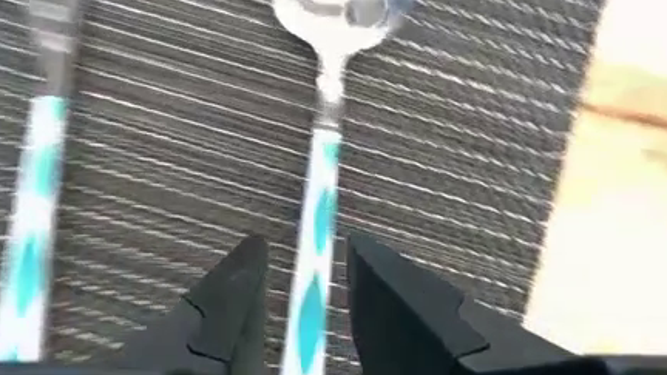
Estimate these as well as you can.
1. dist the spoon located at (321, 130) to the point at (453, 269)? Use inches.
2.4
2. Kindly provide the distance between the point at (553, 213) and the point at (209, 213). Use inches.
4.3
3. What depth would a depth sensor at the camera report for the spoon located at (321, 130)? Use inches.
6.3
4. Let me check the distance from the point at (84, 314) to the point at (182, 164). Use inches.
2.2
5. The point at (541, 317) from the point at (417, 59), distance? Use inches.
3.6
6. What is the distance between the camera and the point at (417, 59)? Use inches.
6.4
